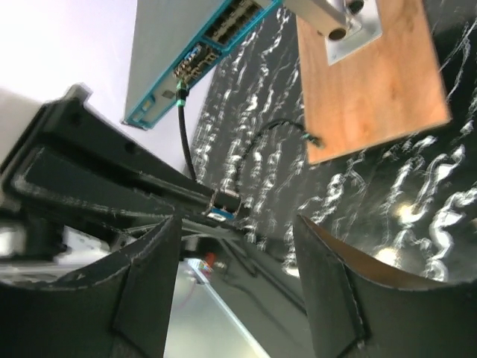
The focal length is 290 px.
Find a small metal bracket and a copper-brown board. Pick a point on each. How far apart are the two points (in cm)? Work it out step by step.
Small metal bracket: pixel (365, 30), depth ≈ 48.7 cm
Copper-brown board: pixel (381, 95), depth ≈ 44.9 cm
Offset across the image ≈ 12.1 cm
Depth offset = 48.7 − 44.9 = 3.8 cm
Straight-line distance = √(offset across the image² + depth offset²) = √(12.1² + 3.8²) = 12.7 cm
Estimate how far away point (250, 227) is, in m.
0.650
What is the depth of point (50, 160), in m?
0.148
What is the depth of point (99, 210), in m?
0.160
